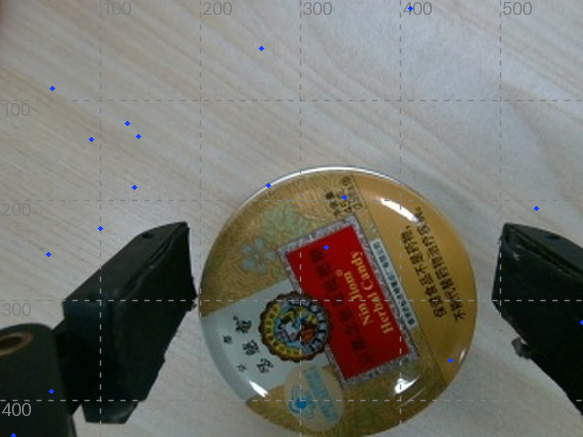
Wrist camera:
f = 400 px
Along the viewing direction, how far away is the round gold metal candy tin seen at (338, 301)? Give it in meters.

0.097 m

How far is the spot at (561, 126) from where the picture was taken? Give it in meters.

0.112 m

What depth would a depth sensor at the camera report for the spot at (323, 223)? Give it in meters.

0.096 m

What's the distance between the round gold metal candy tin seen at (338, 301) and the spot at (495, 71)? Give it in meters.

0.080 m

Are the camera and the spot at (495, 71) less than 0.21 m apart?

Yep

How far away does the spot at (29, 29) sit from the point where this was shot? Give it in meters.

0.117 m

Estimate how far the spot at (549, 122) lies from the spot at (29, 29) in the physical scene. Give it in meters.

0.153 m

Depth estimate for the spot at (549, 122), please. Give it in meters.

0.112 m

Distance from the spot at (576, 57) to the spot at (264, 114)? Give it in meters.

0.091 m

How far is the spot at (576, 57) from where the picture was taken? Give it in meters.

0.109 m

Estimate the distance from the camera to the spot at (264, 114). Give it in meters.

0.116 m

